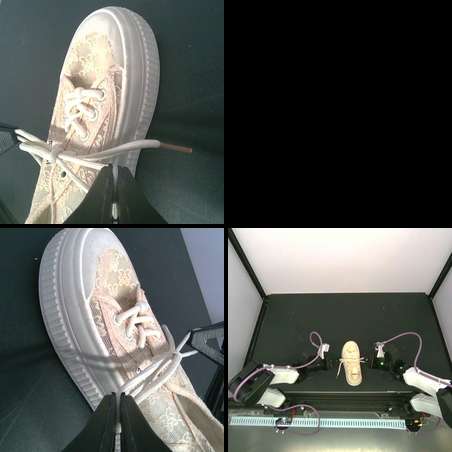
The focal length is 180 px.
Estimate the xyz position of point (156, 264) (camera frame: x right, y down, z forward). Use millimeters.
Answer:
(88, -147, 356)

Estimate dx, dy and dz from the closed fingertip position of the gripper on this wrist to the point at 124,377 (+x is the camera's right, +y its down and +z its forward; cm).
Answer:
(0.6, -0.7, 3.5)

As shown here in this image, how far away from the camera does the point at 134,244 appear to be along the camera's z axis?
30.3 centimetres

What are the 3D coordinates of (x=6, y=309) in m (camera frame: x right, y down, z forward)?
(-0.072, -0.021, 0.126)

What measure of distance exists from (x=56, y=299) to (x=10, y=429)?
0.289ft

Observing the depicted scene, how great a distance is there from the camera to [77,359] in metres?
0.130

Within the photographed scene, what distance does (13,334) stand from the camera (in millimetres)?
126

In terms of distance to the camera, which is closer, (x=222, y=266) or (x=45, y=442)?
(x=45, y=442)

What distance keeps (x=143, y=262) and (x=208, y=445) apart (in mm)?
275

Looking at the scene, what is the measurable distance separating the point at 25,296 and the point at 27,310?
1.1 centimetres

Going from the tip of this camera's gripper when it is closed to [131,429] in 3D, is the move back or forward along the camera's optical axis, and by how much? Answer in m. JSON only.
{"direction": "back", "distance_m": 0.037}

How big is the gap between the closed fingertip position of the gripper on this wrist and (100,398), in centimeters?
3.6

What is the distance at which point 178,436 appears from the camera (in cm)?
13.8

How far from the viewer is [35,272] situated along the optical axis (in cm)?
15.0

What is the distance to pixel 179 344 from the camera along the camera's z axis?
0.186 meters

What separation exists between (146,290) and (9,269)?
0.205 meters

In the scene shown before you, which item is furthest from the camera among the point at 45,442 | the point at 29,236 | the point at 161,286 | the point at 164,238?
the point at 164,238

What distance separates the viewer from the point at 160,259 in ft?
1.240

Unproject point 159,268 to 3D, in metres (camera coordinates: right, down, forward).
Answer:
(0.095, -0.143, 0.363)

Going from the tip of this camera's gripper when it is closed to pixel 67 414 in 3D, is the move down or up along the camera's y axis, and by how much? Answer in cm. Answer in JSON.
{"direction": "down", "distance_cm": 2.3}

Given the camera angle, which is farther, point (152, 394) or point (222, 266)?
point (222, 266)

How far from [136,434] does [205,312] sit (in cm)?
59.4

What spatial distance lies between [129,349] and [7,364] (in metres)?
0.084

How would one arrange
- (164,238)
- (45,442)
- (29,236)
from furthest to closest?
(164,238)
(29,236)
(45,442)

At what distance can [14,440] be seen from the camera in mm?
110

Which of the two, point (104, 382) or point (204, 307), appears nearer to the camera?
point (104, 382)

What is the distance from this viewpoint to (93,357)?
0.415ft
